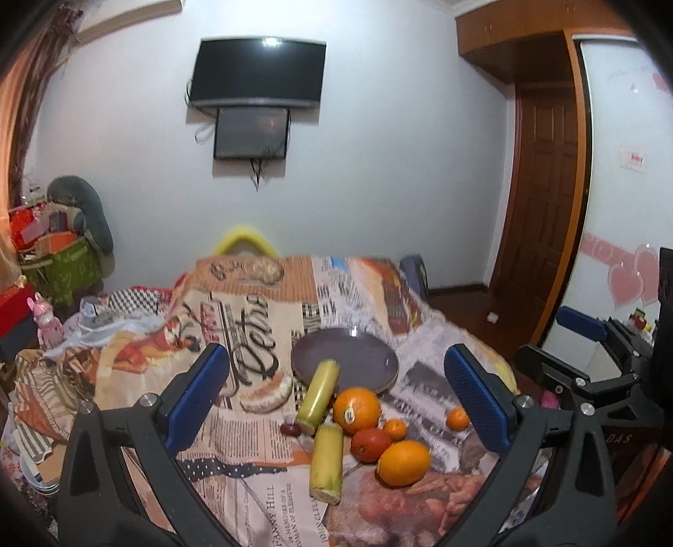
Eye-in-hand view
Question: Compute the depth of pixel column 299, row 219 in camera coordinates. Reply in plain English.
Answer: The camera is separated from pixel column 299, row 219 by 1.50 metres.

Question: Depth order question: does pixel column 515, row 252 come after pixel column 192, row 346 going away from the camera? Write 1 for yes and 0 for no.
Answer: 1

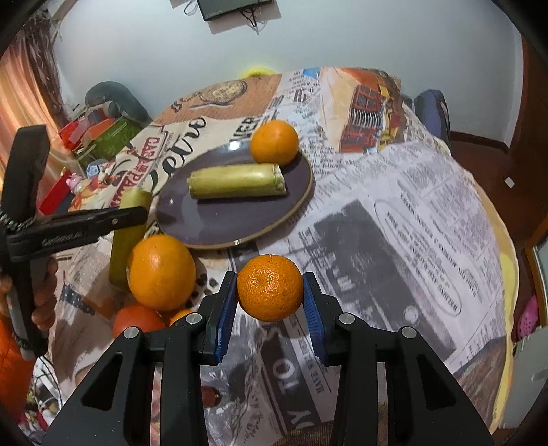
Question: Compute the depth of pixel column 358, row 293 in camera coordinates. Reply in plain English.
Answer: The camera is separated from pixel column 358, row 293 by 0.15 metres.

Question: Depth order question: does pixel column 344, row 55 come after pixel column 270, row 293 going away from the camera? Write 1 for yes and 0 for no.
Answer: 1

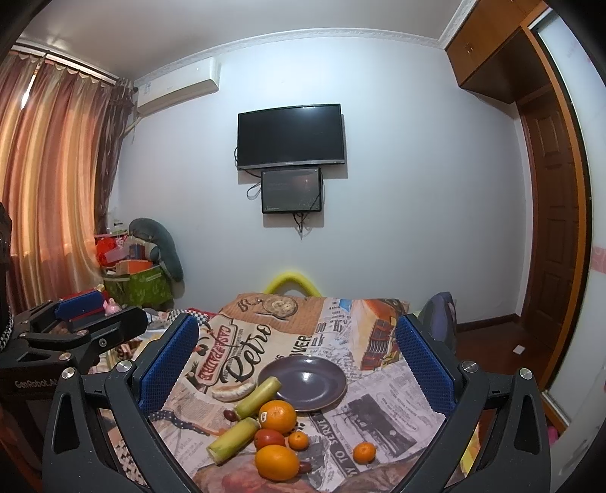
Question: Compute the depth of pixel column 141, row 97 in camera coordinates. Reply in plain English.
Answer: The camera is separated from pixel column 141, row 97 by 1.46 metres.

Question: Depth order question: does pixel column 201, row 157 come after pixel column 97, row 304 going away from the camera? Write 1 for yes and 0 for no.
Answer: 1

